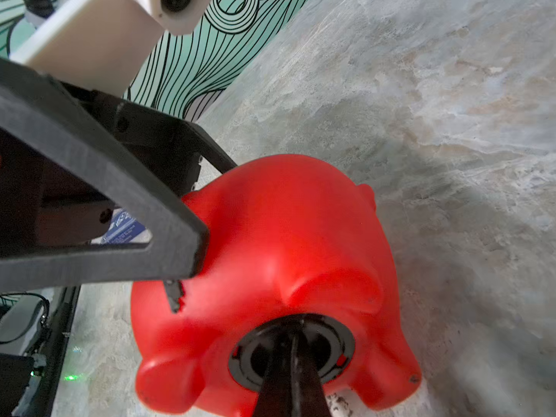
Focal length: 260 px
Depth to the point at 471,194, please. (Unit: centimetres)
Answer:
~14.1 cm
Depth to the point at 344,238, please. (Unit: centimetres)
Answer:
~8.2 cm
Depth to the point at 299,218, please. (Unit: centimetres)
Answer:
~8.3 cm
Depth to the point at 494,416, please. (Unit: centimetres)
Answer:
~9.9 cm
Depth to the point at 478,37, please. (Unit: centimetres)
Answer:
~18.9 cm
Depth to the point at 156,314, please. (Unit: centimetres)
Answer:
~8.7 cm
